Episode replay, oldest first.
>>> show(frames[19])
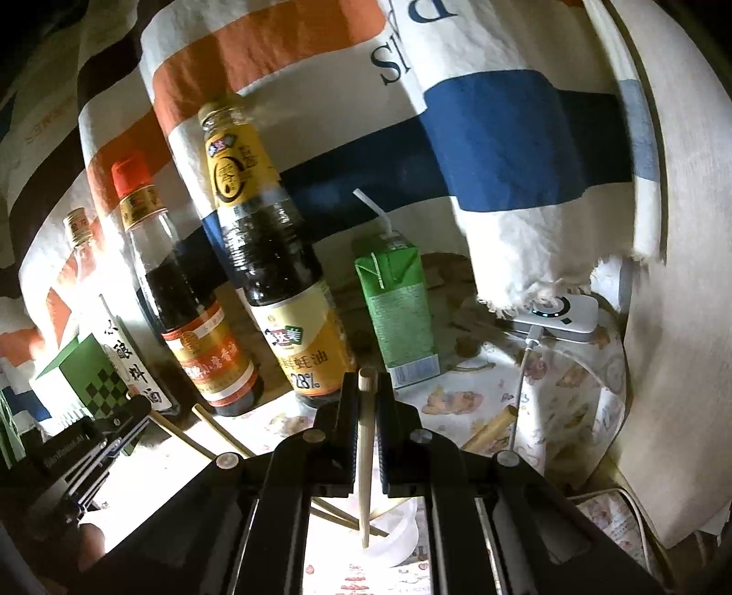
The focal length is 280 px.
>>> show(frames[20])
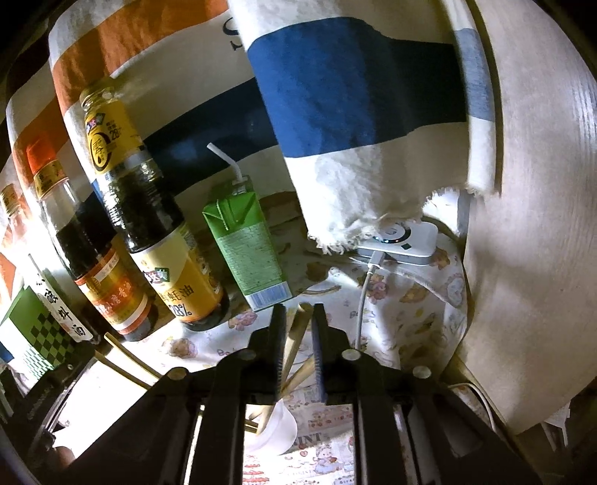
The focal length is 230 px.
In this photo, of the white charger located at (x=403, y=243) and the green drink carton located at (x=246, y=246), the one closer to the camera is the green drink carton.
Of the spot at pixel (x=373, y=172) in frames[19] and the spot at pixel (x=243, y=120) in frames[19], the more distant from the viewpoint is the spot at pixel (x=373, y=172) in frames[19].
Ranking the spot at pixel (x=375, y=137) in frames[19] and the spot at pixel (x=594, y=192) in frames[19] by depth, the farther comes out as the spot at pixel (x=375, y=137) in frames[19].
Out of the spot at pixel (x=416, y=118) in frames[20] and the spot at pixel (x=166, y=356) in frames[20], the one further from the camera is the spot at pixel (x=166, y=356) in frames[20].
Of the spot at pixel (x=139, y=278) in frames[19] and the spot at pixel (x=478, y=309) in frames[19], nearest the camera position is the spot at pixel (x=139, y=278) in frames[19].
